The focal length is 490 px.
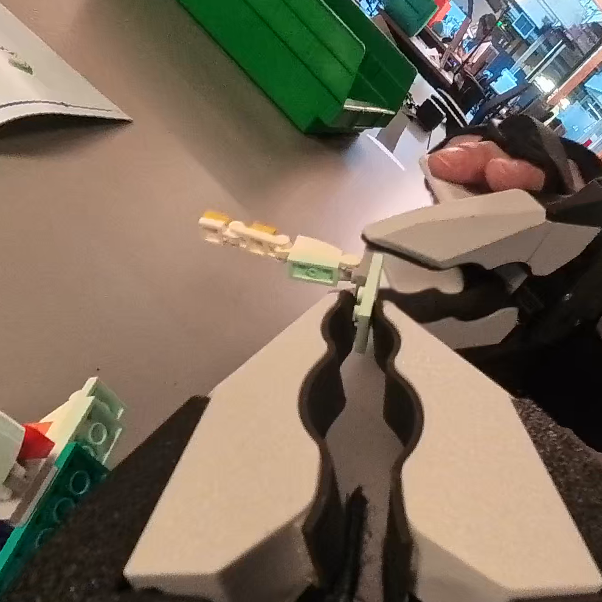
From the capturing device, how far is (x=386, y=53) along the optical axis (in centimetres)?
65.2

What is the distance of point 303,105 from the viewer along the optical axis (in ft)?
1.713

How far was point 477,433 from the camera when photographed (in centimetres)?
8.2

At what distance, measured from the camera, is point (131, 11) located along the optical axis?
0.459 metres

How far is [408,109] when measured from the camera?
4.991ft

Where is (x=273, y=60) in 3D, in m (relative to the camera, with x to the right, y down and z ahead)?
(-0.020, -0.232, 0.521)

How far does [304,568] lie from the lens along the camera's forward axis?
67 mm

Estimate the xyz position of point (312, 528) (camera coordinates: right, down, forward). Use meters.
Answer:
(0.002, 0.033, 0.068)

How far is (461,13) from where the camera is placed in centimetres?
511.8

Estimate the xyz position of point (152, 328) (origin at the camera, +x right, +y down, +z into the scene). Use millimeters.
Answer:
(-64, 14, 230)

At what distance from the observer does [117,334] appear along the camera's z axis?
0.709ft

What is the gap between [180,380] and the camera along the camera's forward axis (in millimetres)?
218
